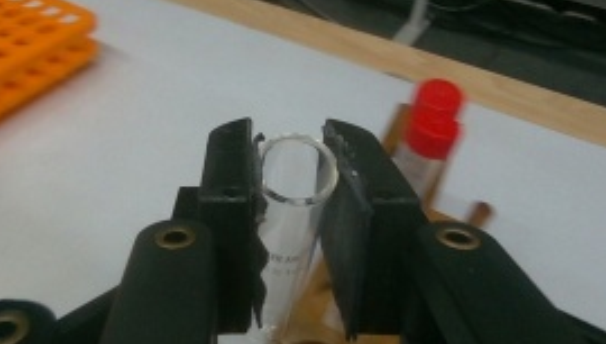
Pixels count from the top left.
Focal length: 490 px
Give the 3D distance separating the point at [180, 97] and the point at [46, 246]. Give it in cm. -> 16.6 centimetres
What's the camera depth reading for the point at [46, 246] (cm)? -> 27.9 centimetres
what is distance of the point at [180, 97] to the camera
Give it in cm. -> 39.5 centimetres
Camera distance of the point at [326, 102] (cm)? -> 41.5 centimetres
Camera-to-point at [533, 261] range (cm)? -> 32.5 centimetres
